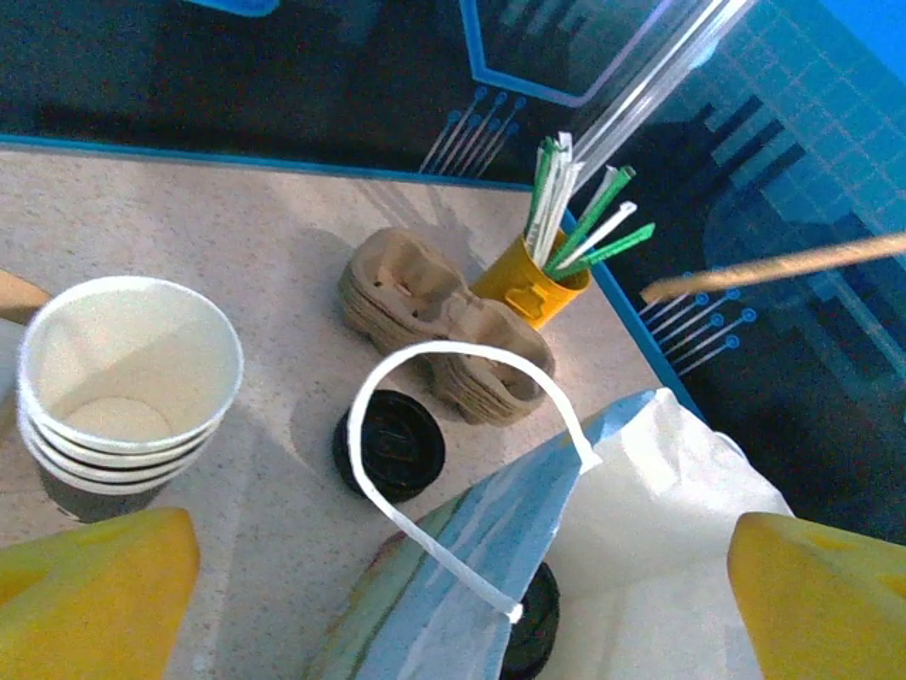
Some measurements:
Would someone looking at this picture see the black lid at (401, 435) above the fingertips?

Yes.

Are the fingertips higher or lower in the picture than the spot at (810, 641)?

Higher.

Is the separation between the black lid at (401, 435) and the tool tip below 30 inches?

Yes.

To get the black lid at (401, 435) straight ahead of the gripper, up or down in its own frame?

Down.

